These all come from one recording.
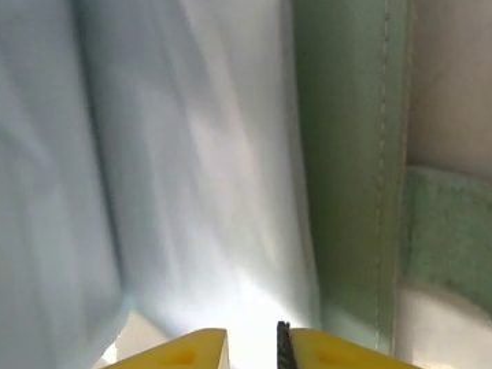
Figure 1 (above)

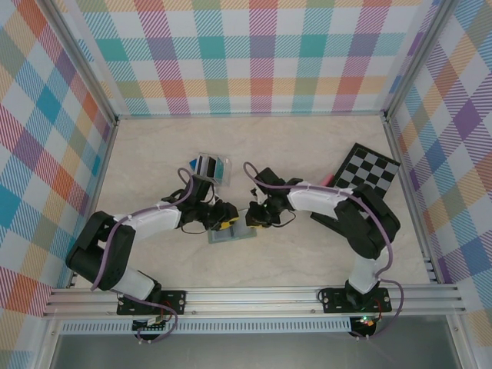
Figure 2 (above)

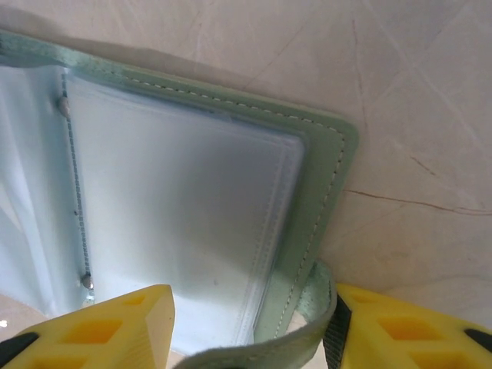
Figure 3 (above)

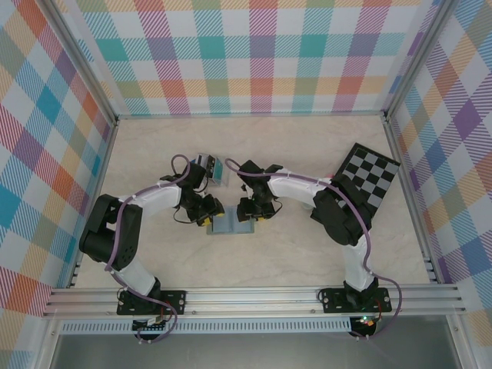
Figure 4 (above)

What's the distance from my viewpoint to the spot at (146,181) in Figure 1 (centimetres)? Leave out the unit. 11.8
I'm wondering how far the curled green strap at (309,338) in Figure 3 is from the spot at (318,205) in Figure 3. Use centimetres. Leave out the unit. 3.0
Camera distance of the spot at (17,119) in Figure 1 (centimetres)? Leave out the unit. 10.2
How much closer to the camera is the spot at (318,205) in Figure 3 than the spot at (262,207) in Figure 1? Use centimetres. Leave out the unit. 3.0
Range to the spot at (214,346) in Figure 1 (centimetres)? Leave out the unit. 8.2
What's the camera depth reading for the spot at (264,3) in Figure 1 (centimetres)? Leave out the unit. 8.0
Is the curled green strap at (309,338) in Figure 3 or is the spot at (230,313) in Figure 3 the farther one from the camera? spot at (230,313) in Figure 3
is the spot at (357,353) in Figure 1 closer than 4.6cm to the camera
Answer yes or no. no
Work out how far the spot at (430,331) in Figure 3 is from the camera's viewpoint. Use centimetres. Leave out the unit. 6.3
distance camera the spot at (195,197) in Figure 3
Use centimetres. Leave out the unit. 8.2
